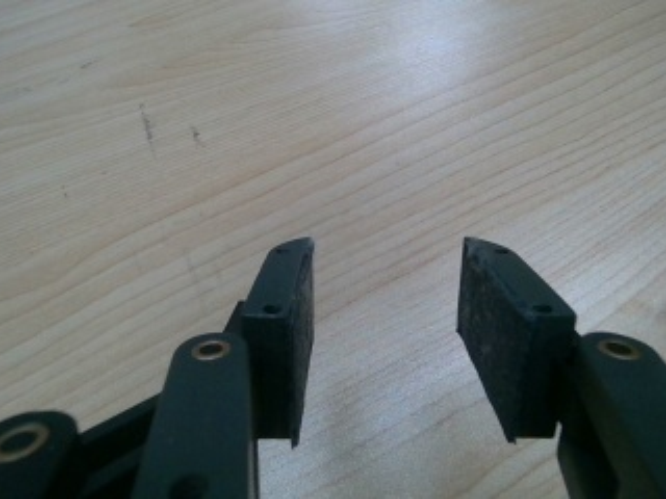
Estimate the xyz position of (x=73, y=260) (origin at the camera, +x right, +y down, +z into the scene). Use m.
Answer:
(-0.104, 0.005, 0.183)

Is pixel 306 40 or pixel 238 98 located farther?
pixel 306 40

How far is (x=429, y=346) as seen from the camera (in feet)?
0.485

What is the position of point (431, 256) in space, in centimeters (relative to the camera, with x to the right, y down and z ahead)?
(3.6, 0.3, 16.6)

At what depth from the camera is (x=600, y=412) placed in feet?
0.198

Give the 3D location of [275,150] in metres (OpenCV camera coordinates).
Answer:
(-0.026, -0.045, 0.205)

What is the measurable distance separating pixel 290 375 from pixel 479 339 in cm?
4.2

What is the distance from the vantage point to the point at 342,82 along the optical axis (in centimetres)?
22.7

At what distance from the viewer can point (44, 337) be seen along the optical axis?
0.165 m

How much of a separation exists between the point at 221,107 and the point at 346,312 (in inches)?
5.12

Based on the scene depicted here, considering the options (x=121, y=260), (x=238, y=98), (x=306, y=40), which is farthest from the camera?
(x=306, y=40)

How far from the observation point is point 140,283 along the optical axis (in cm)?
17.3

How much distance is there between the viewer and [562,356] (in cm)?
7.3

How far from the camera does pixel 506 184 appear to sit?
7.11 inches

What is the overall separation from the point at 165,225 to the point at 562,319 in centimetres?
15.9

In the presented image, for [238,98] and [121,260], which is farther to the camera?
[238,98]

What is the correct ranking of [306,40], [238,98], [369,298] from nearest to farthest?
[369,298] → [238,98] → [306,40]

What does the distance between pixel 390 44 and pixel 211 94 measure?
0.098m

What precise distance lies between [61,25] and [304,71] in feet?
0.560

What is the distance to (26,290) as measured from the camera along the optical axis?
0.583 ft

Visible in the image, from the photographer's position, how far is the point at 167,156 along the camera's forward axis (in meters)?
0.210

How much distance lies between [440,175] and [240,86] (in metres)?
0.116

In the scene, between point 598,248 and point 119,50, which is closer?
point 598,248
